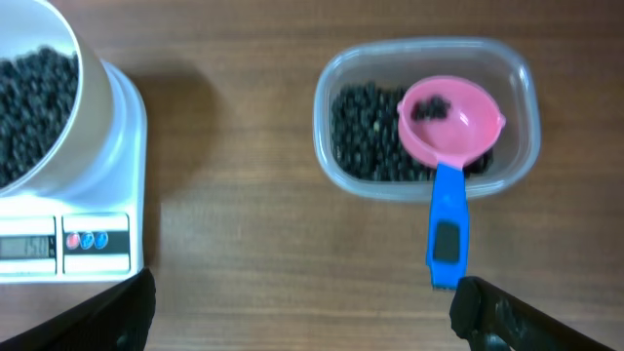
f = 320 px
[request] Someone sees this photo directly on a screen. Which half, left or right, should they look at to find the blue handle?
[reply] Right
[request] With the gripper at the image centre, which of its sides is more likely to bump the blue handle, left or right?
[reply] Right
